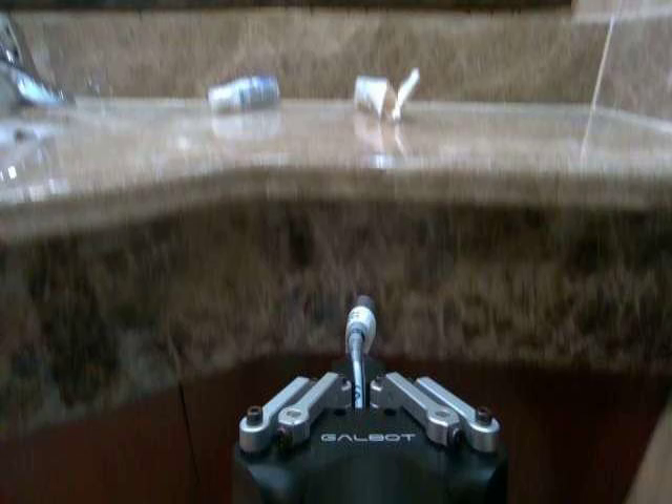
From the viewpoint of this photo, pixel (332, 25) is 23.2in away.
From where the picture was taken, pixel (338, 42) is about 23.5in away.
Between pixel (338, 42) and pixel (312, 90), the distance is 3.0in.
Judging by eye, pixel (312, 90) is 24.5in from the camera.
